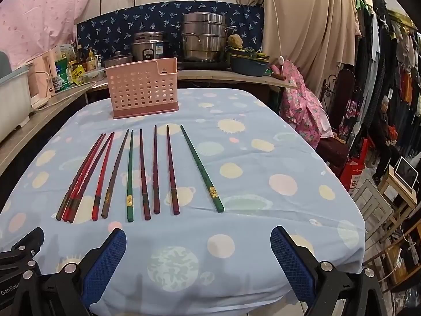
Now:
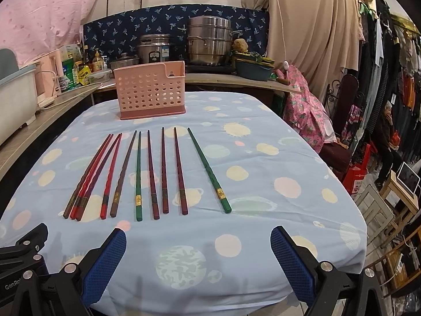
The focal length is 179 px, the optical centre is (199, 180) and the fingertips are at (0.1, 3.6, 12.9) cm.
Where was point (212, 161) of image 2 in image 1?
[205, 159]
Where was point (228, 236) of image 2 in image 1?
[221, 236]
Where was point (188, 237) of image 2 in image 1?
[180, 237]
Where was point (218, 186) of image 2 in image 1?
[211, 184]
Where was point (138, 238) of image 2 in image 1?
[130, 238]
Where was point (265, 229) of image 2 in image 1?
[260, 228]
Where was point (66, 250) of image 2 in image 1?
[62, 252]
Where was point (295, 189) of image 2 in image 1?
[291, 186]
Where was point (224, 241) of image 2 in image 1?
[217, 241]
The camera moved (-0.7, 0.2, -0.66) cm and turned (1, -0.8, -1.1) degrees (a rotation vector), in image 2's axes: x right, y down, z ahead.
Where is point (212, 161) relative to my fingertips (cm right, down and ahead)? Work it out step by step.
In image 1: (205, 159)
Lens distortion: small
Corrected for the turn = (205, 159) rotated by (-1, 0.8, 1.1) degrees = (208, 162)
Disparity in x = 208 − 212 = -4 px, too small to triangulate
Estimated depth ≈ 30.6 cm
Right of the camera = (x − centre x) × depth / focal length = (212 − 199) × 30.6 / 179 = 2.2 cm
Down from the camera = (y − centre y) × depth / focal length = (161 − 180) × 30.6 / 179 = -3.2 cm
Offset = (right, down, depth) − fingertips = (2.2, -3.2, 30.6) − (0.1, 3.6, 12.9) = (2.1, -6.8, 17.7) cm
Is that point where the fingertips would close? no
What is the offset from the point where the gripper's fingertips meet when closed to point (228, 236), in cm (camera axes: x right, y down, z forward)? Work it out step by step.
In image 1: (221, 236)
Lens distortion: small
Corrected for the turn = (221, 236) rotated by (-1, 0.8, 1.1) degrees = (223, 240)
Disparity in x = 223 − 228 = -5 px, too small to triangulate
Estimated depth ≈ 19.8 cm
Right of the camera ≈ 3.3 cm
Down from the camera ≈ 6.5 cm
Offset = (right, down, depth) − fingertips = (3.3, 6.5, 19.8) − (0.1, 3.6, 12.9) = (3.2, 2.9, 6.9) cm
Is that point where the fingertips would close? no
